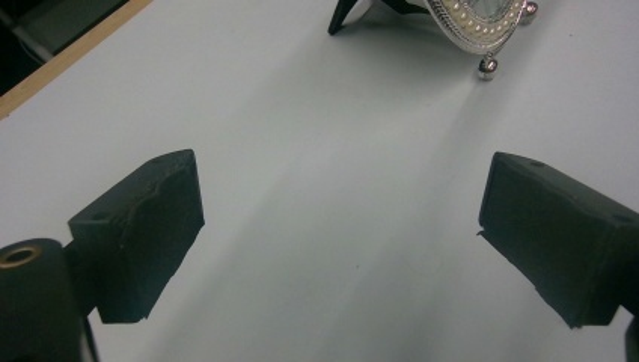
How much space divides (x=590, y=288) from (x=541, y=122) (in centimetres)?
13.0

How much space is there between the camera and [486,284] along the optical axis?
133mm

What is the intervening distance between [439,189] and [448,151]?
2.4cm

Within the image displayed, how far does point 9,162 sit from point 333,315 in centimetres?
28.9

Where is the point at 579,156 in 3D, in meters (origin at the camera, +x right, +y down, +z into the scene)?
(0.123, -0.012, 0.153)

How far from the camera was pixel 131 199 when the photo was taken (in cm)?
6.9

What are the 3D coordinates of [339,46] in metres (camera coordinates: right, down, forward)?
(0.015, -0.100, 0.241)

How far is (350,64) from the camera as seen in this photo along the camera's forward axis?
228 millimetres

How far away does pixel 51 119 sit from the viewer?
281mm

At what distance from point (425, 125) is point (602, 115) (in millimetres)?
84

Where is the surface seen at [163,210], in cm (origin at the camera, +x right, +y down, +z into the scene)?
(-3.7, 0.7, 7.7)

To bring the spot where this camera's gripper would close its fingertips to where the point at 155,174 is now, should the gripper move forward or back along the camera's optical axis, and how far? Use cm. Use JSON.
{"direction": "back", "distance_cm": 2.8}

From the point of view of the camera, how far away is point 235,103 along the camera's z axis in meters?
0.23

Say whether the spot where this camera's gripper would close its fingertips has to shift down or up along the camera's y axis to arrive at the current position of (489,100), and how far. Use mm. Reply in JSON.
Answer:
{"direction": "up", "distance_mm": 41}

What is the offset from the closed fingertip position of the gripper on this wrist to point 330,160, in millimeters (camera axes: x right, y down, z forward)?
(2, -7, 78)

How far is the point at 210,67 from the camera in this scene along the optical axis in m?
0.27

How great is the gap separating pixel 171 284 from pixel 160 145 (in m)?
0.10

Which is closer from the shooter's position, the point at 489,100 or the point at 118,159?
the point at 489,100

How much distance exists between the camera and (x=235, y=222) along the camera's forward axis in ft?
0.58

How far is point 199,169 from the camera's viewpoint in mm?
206

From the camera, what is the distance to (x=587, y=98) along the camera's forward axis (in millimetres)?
169

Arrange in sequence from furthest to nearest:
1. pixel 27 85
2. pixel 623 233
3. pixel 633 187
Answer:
pixel 27 85 → pixel 633 187 → pixel 623 233

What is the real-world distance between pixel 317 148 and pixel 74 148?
19.5 cm

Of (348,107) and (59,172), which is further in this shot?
(59,172)

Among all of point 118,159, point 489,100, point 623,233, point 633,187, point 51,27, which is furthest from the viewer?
point 51,27

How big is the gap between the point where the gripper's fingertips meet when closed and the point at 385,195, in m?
0.07
